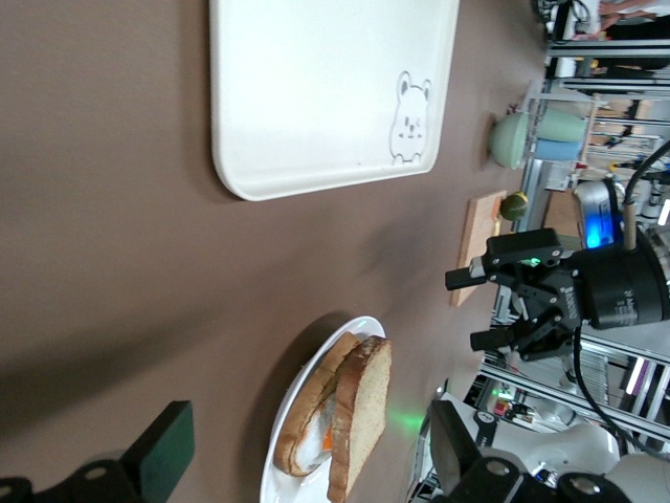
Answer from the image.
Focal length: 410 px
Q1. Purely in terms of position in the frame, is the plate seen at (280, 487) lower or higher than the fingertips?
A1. Lower.

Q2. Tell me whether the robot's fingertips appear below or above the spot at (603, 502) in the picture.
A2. Above.

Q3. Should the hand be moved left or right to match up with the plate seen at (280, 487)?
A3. Left.

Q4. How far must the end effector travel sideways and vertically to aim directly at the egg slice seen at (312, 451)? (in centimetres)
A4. Left 1.4 centimeters, then down 13.9 centimeters.

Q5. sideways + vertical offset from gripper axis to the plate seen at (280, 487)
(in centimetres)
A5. Left 4.4 centimeters, then down 16.9 centimeters.

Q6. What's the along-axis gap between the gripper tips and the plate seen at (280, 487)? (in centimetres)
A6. 19.3 centimeters.

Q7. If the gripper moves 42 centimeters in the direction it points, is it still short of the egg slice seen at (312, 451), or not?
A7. No.

